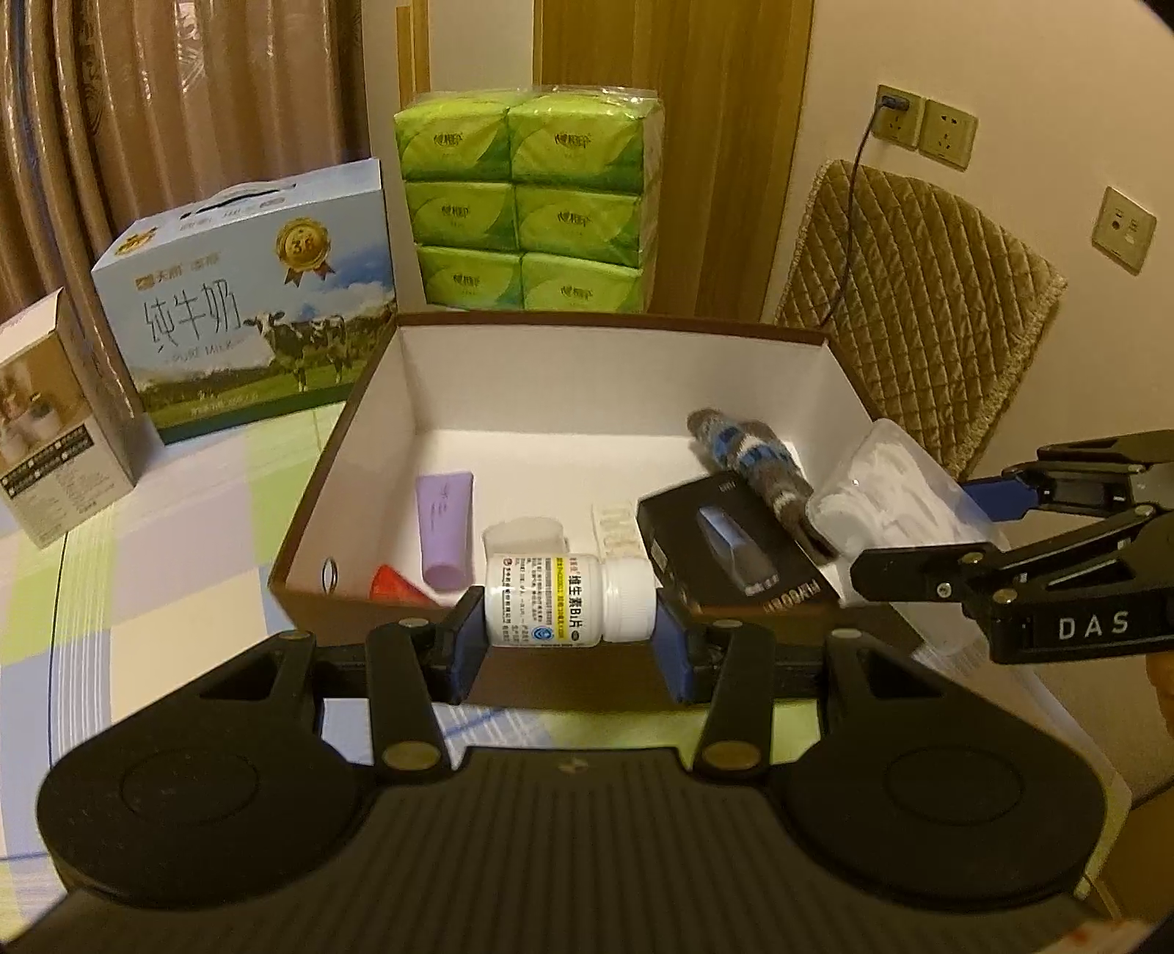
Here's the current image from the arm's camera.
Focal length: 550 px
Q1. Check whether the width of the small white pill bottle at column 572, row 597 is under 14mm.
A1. No.

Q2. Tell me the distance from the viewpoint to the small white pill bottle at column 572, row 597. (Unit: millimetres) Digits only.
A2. 142

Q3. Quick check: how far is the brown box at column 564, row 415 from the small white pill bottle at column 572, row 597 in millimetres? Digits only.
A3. 322

